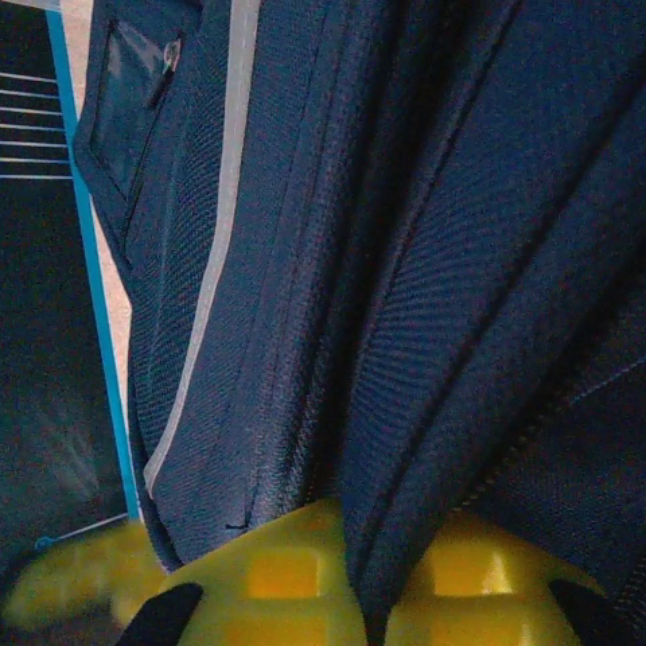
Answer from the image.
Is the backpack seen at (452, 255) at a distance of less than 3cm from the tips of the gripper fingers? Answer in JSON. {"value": false}
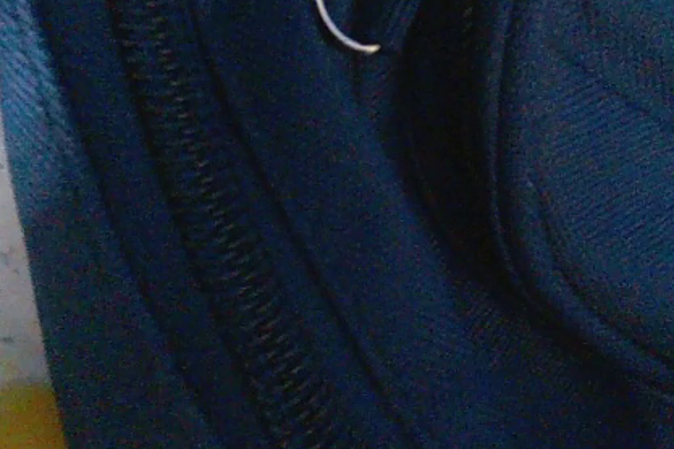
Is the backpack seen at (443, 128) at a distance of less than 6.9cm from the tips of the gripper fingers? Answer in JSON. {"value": true}
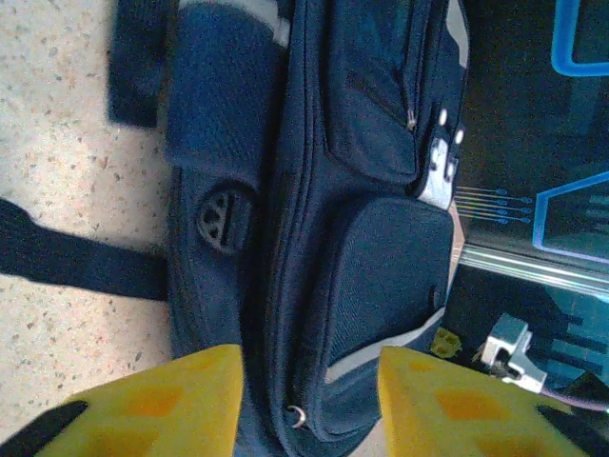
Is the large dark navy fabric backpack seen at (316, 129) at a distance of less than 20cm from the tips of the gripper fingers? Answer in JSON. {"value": true}
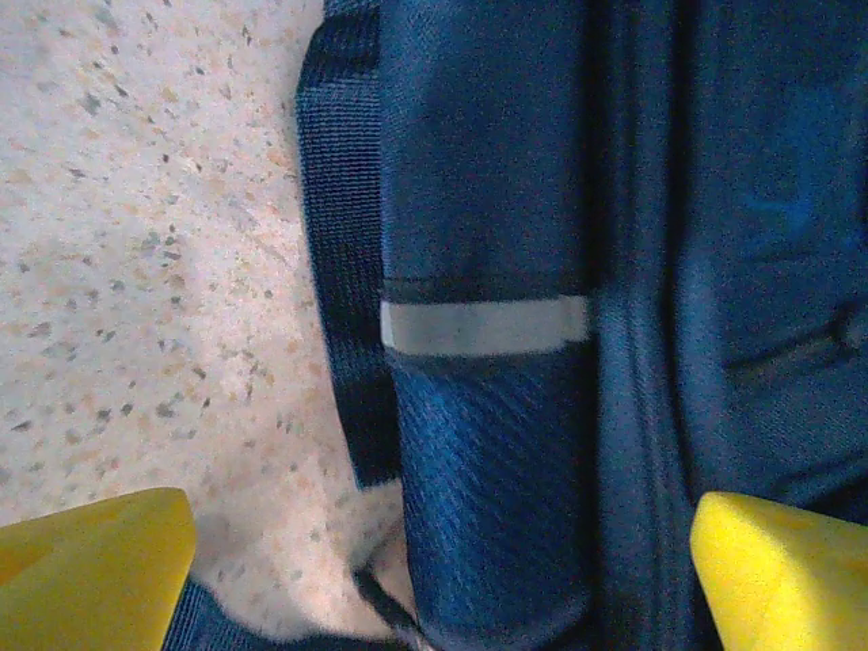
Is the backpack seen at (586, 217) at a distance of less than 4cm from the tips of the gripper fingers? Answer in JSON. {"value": false}
